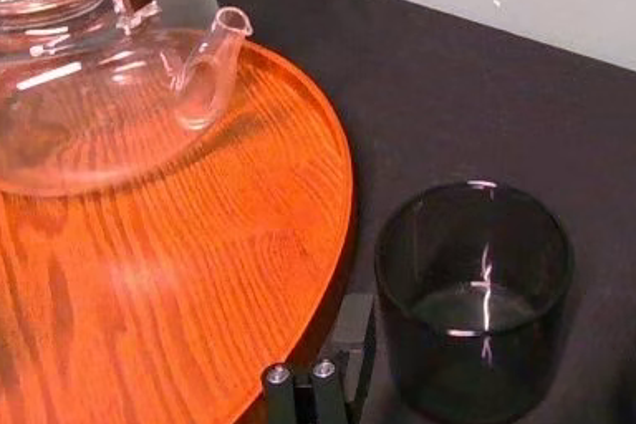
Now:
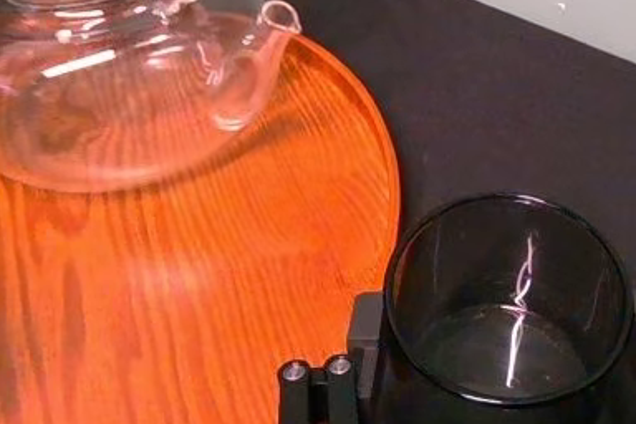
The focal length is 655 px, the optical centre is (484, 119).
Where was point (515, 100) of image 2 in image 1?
[456, 89]
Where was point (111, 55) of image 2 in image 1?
[79, 66]
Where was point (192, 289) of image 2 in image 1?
[169, 270]
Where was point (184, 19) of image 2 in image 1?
[146, 31]
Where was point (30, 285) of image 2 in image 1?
[18, 280]
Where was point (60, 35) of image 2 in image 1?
[32, 50]
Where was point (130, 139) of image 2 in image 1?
[100, 145]
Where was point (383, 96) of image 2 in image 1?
[335, 95]
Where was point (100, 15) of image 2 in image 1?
[66, 32]
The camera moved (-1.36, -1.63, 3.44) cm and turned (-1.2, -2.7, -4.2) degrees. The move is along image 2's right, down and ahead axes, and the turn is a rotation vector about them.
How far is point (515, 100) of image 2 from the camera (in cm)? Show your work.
In image 1: (456, 89)
Lens distortion: small
Without the rotation = (456, 89) rotated by (1.2, 2.7, 4.2) degrees = (490, 74)
Disparity in y = 74 - 100 = -26 px
Pixels from centre = 74 - 119 = -45 px
Depth = (focal length * move down - pixels from centre * move ahead) / disparity = (655 * (-1.63) - (-45) * 3.44) / (-26) = (-1067.65 - (-154.8)) / (-26) = -912.85 / (-26) = 35.1 cm
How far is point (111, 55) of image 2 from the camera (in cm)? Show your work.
In image 1: (79, 66)
Lens distortion: small
Without the rotation = (79, 66) rotated by (1.2, 2.7, 4.2) degrees = (125, 26)
Disparity in y = 26 - 55 = -29 px
Pixels from centre = 26 - 119 = -93 px
Depth = (focal length * move down - pixels from centre * move ahead) / disparity = (655 * (-1.63) - (-93) * 3.44) / (-29) = (-1067.65 - (-319.92)) / (-29) = -747.73 / (-29) = 25.8 cm
